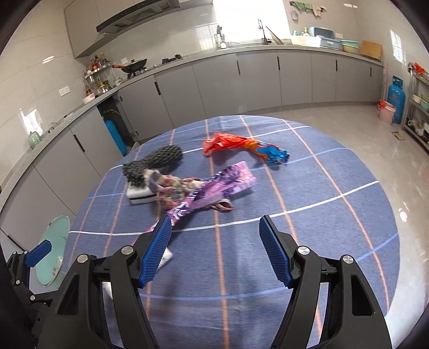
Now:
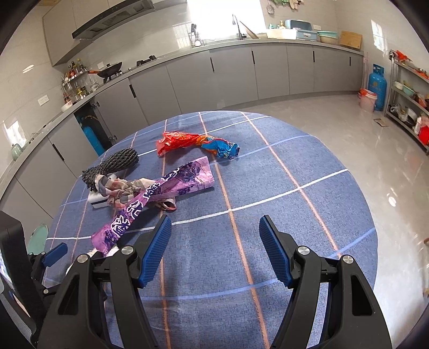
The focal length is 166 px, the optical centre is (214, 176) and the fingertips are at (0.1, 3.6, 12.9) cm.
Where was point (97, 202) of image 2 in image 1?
[137, 197]
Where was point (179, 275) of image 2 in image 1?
[241, 273]
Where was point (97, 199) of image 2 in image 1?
[139, 194]
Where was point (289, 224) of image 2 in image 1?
[336, 226]
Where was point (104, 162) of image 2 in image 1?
[148, 157]
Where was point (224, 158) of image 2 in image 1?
[273, 163]
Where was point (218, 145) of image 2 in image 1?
[270, 151]
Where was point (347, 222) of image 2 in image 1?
[379, 226]
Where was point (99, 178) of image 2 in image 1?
[149, 174]
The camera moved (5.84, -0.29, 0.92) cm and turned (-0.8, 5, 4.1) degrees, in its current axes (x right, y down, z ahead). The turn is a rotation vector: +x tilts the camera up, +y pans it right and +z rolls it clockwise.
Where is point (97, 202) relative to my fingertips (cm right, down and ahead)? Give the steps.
Same point in image 1: (137, 197)
Lens distortion: too large to triangulate
Estimated depth ≈ 23.8 cm
Right of the camera ≈ -20.9 cm
Down from the camera ≈ 4.5 cm
Offset = (right, down, depth) - fingertips = (-20.9, 4.5, 23.8) - (0.1, 3.6, 12.9) = (-21.0, 0.9, 10.9) cm
Would the fingertips close on that exact spot? no
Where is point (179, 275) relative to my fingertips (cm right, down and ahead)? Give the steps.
Same point in image 1: (241, 273)
Lens distortion: too large to triangulate
Estimated depth ≈ 14.9 cm
Right of the camera ≈ -3.7 cm
Down from the camera ≈ 10.3 cm
Offset = (right, down, depth) - fingertips = (-3.7, 10.3, 14.9) - (0.1, 3.6, 12.9) = (-3.8, 6.7, 2.0) cm
Would the fingertips close on that exact spot? no
